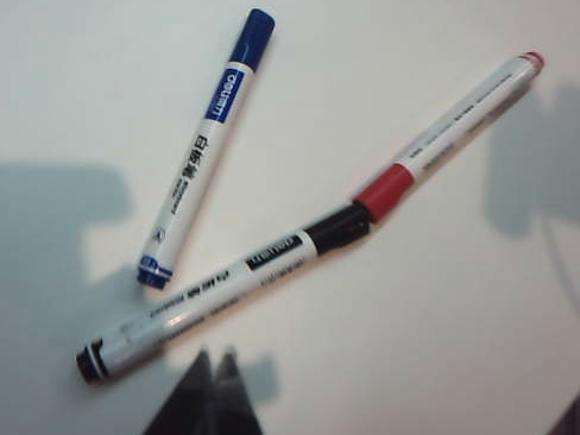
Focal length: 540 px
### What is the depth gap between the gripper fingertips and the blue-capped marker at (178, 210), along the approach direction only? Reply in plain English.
The gripper's remaining advance to be level with the blue-capped marker is 5.4 inches.

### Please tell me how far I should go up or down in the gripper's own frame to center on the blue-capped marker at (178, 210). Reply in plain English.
The up/down offset of the blue-capped marker at (178, 210) from the tool axis, in the tool frame, is 2.4 inches down.

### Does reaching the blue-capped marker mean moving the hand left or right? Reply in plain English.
In the photo, the blue-capped marker is found to the left of the gripper.

